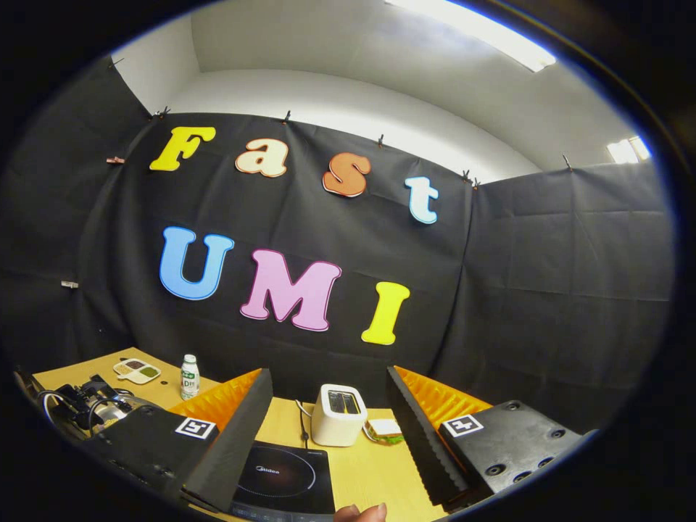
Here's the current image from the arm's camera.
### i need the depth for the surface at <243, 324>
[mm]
869 millimetres

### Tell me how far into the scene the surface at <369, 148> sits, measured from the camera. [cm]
120 centimetres

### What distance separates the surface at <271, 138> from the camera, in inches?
41 inches

